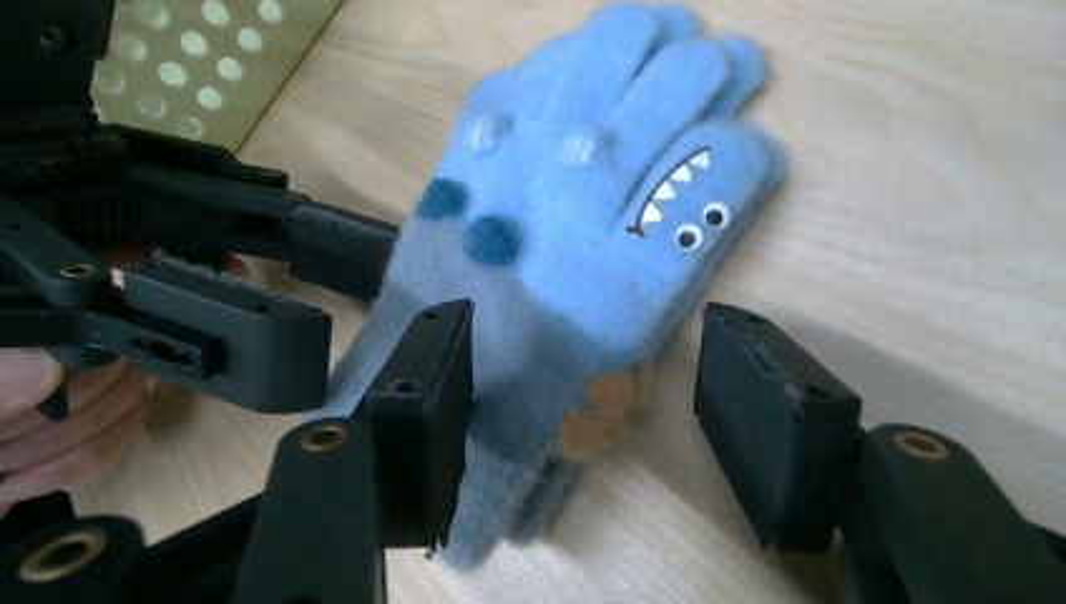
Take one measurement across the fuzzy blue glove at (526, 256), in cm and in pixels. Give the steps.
Actual size ≈ 7.0 cm
Edge pixels: (425, 193), (666, 344)
Size in pixels = √((666 − 425)² + (344 − 193)²) = 284 px
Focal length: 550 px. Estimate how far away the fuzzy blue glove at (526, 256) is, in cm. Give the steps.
Distance = focal length × actual size / size in pixels = 550 × 7.0 / 284 = 13.6 cm
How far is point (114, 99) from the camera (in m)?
0.206
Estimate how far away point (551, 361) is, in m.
0.117
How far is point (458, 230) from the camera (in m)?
0.134
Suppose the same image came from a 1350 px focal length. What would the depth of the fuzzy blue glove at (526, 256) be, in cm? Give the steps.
Distance = focal length × actual size / size in pixels = 1350 × 7.0 / 284 = 33.3 cm
